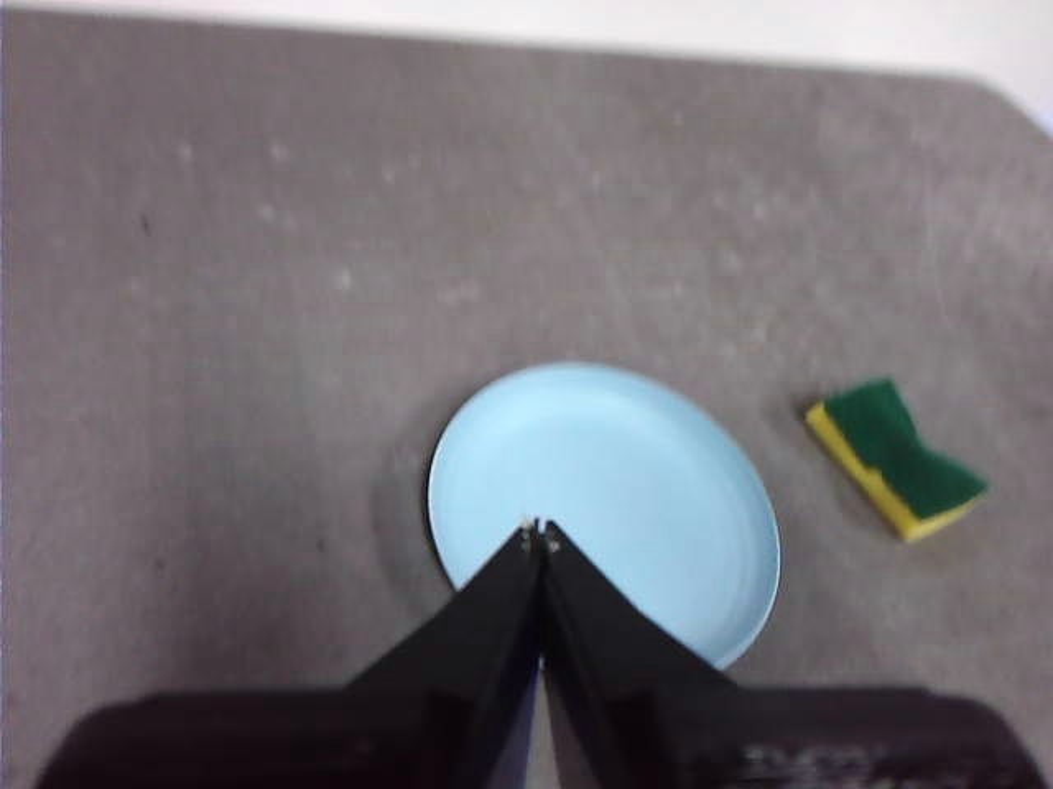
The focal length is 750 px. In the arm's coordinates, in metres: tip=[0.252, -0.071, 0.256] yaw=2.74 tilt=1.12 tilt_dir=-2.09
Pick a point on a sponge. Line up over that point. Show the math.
Sponge: at (897, 459)
Spot straight below the gripper: below the image
Error right in the image ≈ 0.283 m
Error up in the image ≈ 0.224 m
Image right, in the arm's axes = (cos(yaw), sin(yaw)) = (cos(2.74), sin(2.74)) = (-0.920, 0.391)
Image up, in the arm's axes = (-sin(yaw), cos(yaw)) = (-0.391, -0.920)
Move = error right * image right + error up * image up = 0.283 * (-0.920, 0.391) + 0.224 * (-0.391, -0.920) = (-0.348, -0.095) m
Target = tip + move = (0.252, -0.071) + (-0.348, -0.095) = (-0.096, -0.166) m
Distance to move = sqrt((-0.348)^2 + (-0.095)^2) = 0.361 m
Lined up already (within 0.02 m)? 0.361 >= 0.02, so no
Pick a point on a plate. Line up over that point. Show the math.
Plate: at (604, 508)
Spot straight below the gripper: below the image
Error right in the image ≈ 0.093 m
Error up in the image ≈ 0.177 m
Image right, in the arm's axes = (cos(yaw), sin(yaw)) = (cos(2.74), sin(2.74)) = (-0.920, 0.391)
Image up, in the arm's axes = (-sin(yaw), cos(yaw)) = (-0.391, -0.920)
Move = error right * image right + error up * image up = 0.093 * (-0.920, 0.391) + 0.177 * (-0.391, -0.920) = (-0.155, -0.126) m
Target = tip + move = (0.252, -0.071) + (-0.155, -0.126) = (0.097, -0.197) m
Distance to move = sqrt((-0.155)^2 + (-0.126)^2) = 0.200 m
Lined up already (within 0.02 m)? 0.200 >= 0.02, so no
